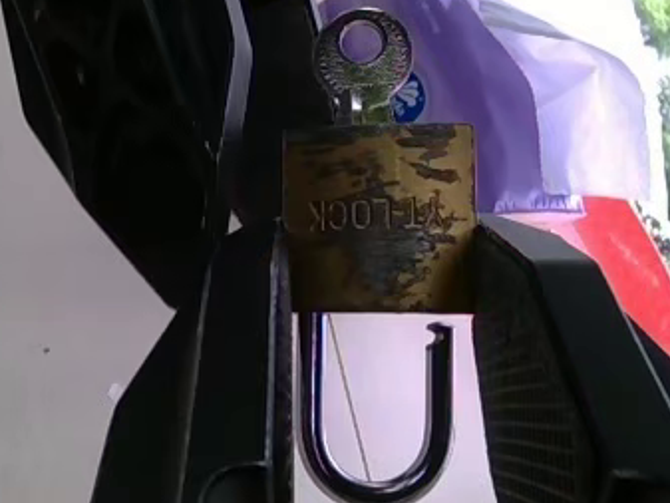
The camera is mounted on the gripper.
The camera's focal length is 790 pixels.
Input: Give the depth of the spot at pixel column 434, row 289 relative to the camera. (Unit: m) Use a full sentence.
Output: The distance from the camera to the spot at pixel column 434, row 289 comes out to 0.097 m.
Input: More than 0.2 m between the camera and the spot at pixel column 346, row 124?
Output: No
Input: Estimate the distance between the camera and the spot at pixel column 342, row 154. (Unit: m) Use a full sentence.
Output: From where the picture was taken, the spot at pixel column 342, row 154 is about 0.098 m away.
Input: What is the depth value of the spot at pixel column 132, row 452 in m? Use a full sentence.
Output: From the viewpoint of this photo, the spot at pixel column 132, row 452 is 0.062 m away.
Input: Please report the distance between the lens and the spot at pixel column 78, row 132. (Unit: m) Use a full sentence.
Output: Relative to the camera, the spot at pixel column 78, row 132 sits at a depth of 0.095 m.
Input: Judging from the image, how far is the spot at pixel column 498, row 223 from the spot at pixel column 346, row 124 in m? Use a full sentence.
Output: Taking depth into account, the spot at pixel column 498, row 223 and the spot at pixel column 346, row 124 are 0.023 m apart.
